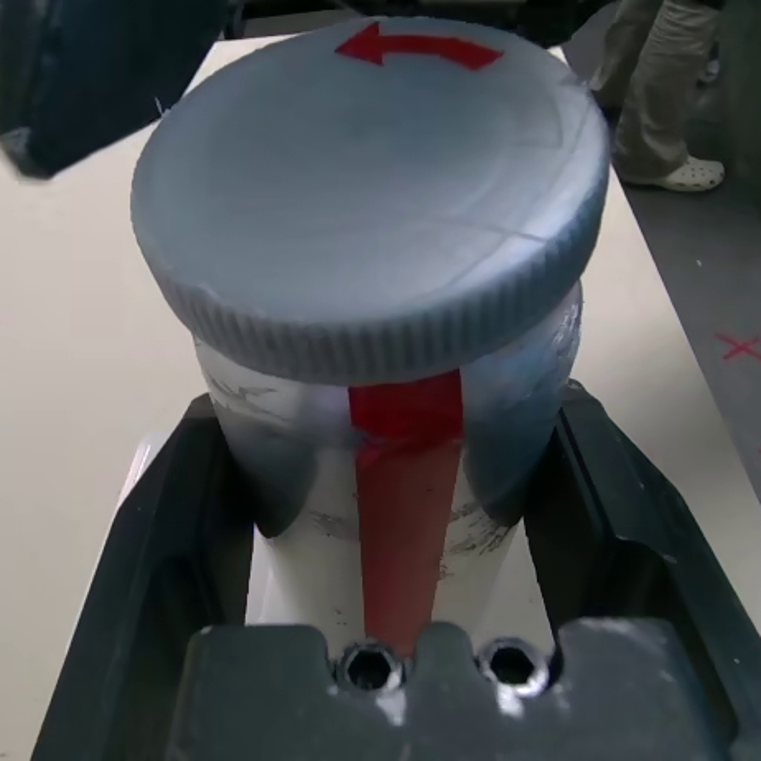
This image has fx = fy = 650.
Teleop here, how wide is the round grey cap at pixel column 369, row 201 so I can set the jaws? 5.5 centimetres.
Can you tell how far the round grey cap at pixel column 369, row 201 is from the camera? 7.3 centimetres.
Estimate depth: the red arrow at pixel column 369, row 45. 9.1 centimetres.
